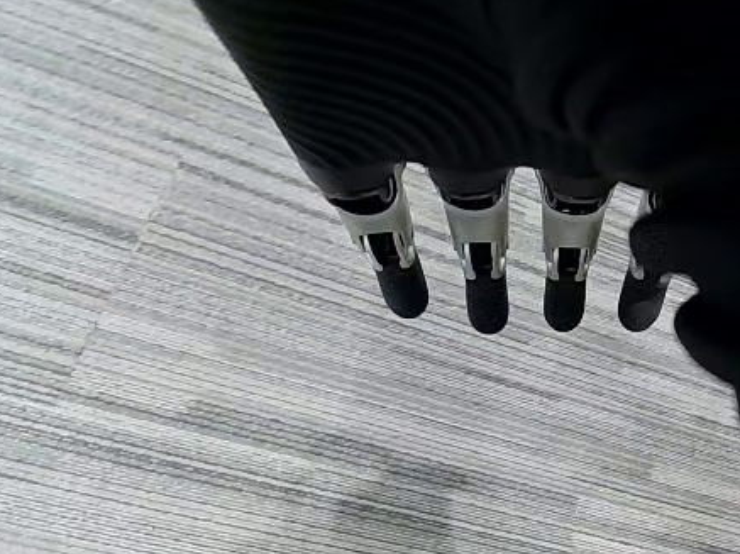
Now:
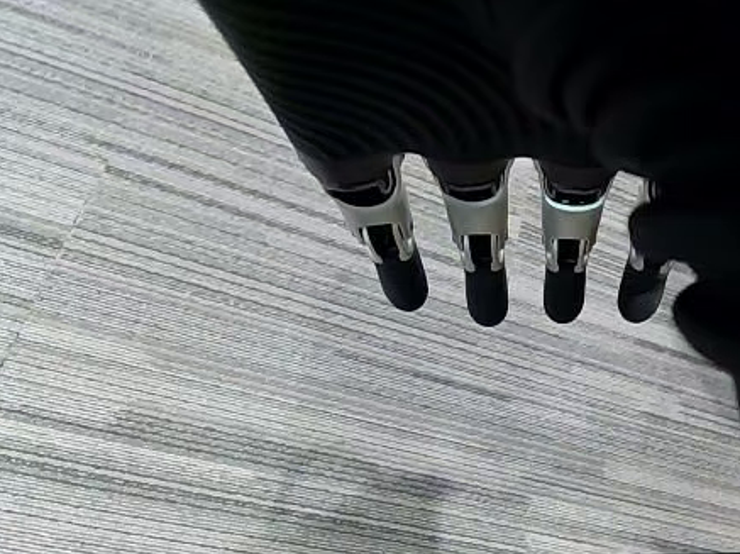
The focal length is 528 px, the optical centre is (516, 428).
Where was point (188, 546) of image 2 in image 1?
[253, 533]
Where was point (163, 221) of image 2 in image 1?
[233, 217]
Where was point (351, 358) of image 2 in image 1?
[407, 354]
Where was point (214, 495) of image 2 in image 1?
[277, 484]
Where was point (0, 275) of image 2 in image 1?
[80, 266]
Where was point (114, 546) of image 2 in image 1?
[183, 531]
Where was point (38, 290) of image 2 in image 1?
[115, 282]
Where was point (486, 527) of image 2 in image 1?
[534, 525]
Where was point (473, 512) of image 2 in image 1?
[521, 510]
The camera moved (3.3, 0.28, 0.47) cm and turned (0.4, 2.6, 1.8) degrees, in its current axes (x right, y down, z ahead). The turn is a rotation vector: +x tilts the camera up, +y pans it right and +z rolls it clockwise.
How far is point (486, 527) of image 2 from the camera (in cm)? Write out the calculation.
In image 1: (534, 525)
Lens distortion: small
With the camera's turn undone = (534, 525) rotated by (-0.4, -2.6, -1.8) degrees = (513, 529)
Disparity in x = 513 - 486 = 27 px
Pixels from centre = 513 - 516 = -3 px
Depth = (focal length * move right - pixels from centre * move ahead) / disparity = (528 * 3.3 - (-3) * 0.47) / 27 = (1742.4 - (-1.41)) / 27 = 1743.81 / 27 = 64.6 cm
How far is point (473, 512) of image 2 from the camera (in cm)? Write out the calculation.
In image 1: (521, 510)
Lens distortion: small
With the camera's turn undone = (521, 510) rotated by (-0.4, -2.6, -1.8) degrees = (500, 514)
Disparity in x = 500 - 473 = 27 px
Pixels from centre = 500 - 516 = -16 px
Depth = (focal length * move right - pixels from centre * move ahead) / disparity = (528 * 3.3 - (-16) * 0.47) / 27 = (1742.4 - (-7.52)) / 27 = 1749.92 / 27 = 64.8 cm
